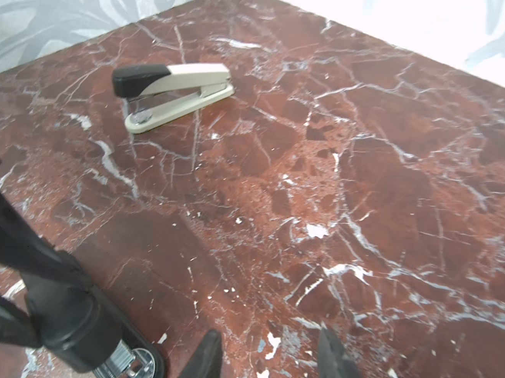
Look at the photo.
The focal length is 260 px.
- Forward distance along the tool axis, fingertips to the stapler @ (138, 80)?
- 26.5 cm.
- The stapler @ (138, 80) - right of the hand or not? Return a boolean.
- False
